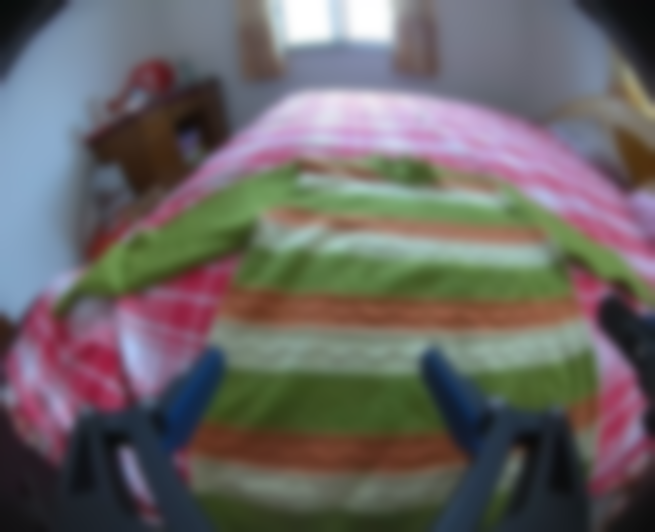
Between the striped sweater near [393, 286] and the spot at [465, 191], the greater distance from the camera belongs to the spot at [465, 191].
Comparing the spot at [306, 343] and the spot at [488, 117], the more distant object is the spot at [488, 117].
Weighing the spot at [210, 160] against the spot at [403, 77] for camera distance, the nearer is the spot at [210, 160].
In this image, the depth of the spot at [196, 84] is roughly 50 inches.
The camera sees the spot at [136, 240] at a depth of 11 inches.
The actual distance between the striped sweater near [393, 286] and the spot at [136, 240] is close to 13 inches.
